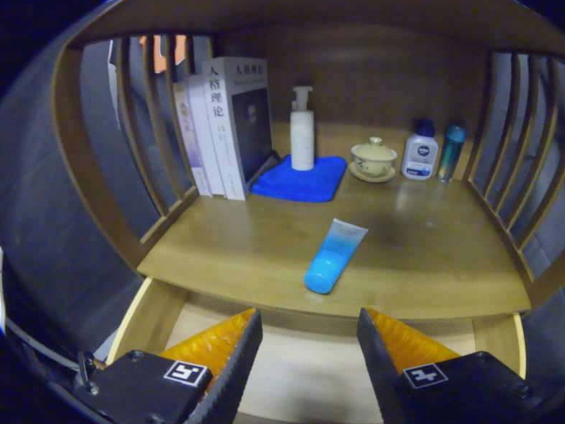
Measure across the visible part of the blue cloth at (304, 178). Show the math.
Physical size ≈ 14.0 cm
Opposite edges: (259, 177), (341, 179)
Apparent size = √((341 - 259)² + (179 - 177)²) = 82 px
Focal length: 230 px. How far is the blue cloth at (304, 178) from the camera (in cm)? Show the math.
Distance from the camera = focal length × physical size / apparent size = 230 × 14.0 / 82 = 39.3 cm
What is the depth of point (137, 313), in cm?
20.5
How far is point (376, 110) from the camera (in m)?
0.374
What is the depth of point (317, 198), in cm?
35.9
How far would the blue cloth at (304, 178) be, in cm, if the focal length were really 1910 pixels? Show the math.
Distance from the camera = focal length × physical size / apparent size = 1910 × 14.0 / 82 = 326.1 cm
